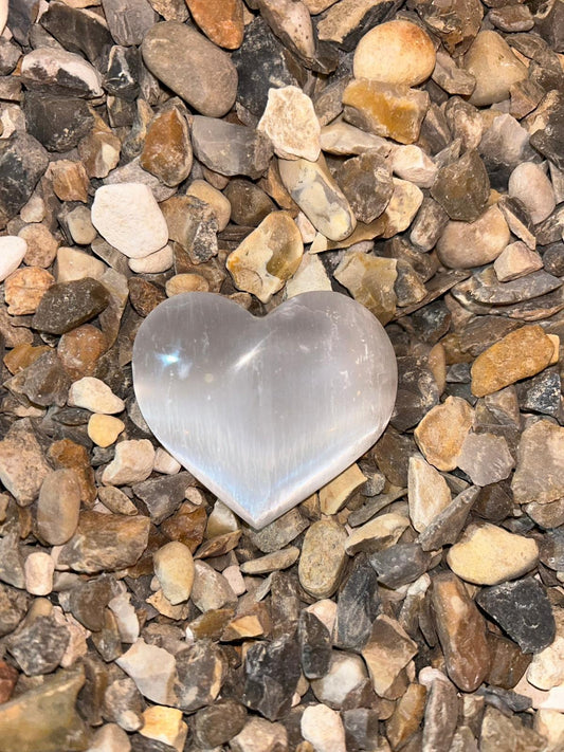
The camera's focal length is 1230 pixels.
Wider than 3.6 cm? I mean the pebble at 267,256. no
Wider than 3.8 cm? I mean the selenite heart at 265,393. yes
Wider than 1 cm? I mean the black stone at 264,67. yes
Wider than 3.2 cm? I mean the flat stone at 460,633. no
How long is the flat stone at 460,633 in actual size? approximately 3.6 cm
